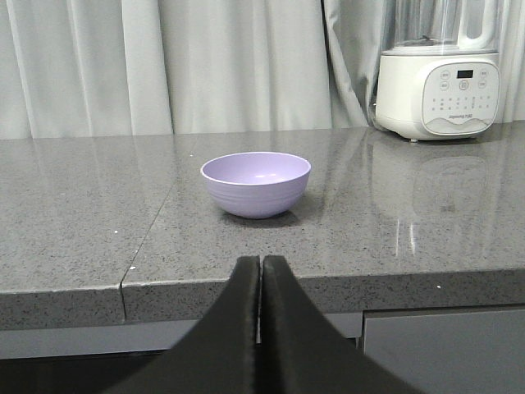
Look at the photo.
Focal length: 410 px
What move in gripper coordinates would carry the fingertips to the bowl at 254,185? Left: 0.4 cm, down: 8.7 cm, forward: 30.4 cm
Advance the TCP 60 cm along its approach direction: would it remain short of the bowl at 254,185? No
